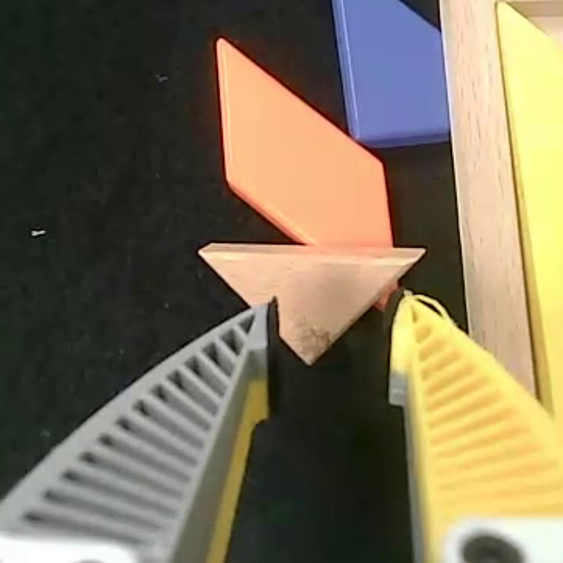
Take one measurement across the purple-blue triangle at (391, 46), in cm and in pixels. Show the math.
True size: about 2.4 cm
Opposite edges: (339, 53), (440, 40)
Size in the image = sqrt((440 - 339)^2 + (53 - 40)^2) = 102 px
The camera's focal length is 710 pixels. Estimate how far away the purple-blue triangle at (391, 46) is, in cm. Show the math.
Distance from the camera = focal length * true size / size in the image = 710 * 2.4 / 102 = 16.7 cm
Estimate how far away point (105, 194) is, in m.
0.163
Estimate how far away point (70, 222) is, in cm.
16.1
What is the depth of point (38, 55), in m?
0.171
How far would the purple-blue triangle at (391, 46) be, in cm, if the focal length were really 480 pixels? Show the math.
Distance from the camera = focal length * true size / size in the image = 480 * 2.4 / 102 = 11.3 cm
